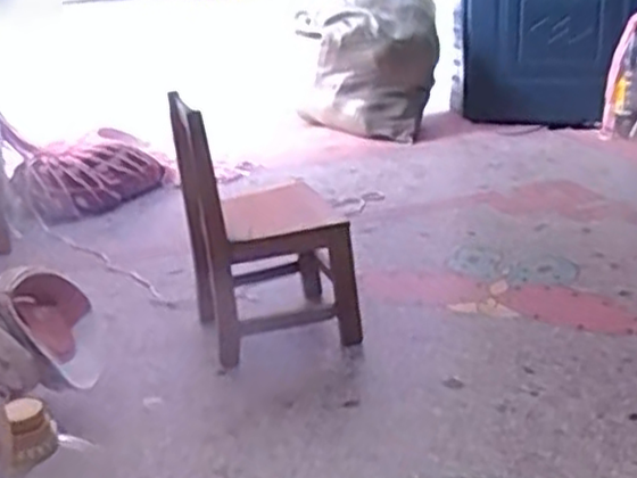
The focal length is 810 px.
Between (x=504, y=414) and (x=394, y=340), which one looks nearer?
(x=504, y=414)

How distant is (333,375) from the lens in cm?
149.4

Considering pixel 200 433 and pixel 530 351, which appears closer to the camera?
pixel 200 433

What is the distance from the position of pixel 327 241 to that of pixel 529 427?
1.576ft

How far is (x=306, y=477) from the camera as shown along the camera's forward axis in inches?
46.94

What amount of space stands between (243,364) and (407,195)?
119.7cm

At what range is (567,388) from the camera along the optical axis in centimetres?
140.8

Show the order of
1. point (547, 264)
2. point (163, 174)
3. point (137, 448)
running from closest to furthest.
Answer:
point (137, 448), point (547, 264), point (163, 174)

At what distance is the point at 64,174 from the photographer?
2406 millimetres

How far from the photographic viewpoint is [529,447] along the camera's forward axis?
1.23 meters

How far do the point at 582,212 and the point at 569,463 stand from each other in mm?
1164

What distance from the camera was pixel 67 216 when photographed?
93.77 inches

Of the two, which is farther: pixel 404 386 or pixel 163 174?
pixel 163 174

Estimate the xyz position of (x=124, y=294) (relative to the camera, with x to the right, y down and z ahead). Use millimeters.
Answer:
(-449, 128, 1875)

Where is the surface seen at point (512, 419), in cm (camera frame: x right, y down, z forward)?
(31.3, 29.1, 131.1)

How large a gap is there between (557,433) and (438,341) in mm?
370

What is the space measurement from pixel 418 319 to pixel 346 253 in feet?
0.87

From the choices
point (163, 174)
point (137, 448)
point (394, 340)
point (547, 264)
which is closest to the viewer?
point (137, 448)

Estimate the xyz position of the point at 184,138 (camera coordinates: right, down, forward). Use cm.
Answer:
(-24.1, -18.2, 146.2)

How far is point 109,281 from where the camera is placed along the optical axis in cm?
193.2

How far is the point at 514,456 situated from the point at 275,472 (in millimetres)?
360

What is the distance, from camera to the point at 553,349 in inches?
59.43

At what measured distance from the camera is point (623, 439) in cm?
125.1
